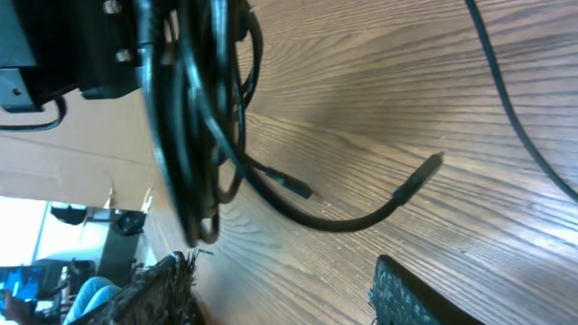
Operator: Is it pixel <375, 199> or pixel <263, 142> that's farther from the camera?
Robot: Pixel <263, 142>.
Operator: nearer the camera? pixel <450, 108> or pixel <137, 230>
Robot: Pixel <450, 108>.
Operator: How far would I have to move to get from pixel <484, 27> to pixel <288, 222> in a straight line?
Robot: Around 285 mm.
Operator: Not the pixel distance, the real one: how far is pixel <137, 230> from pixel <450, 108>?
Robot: Around 3658 mm.
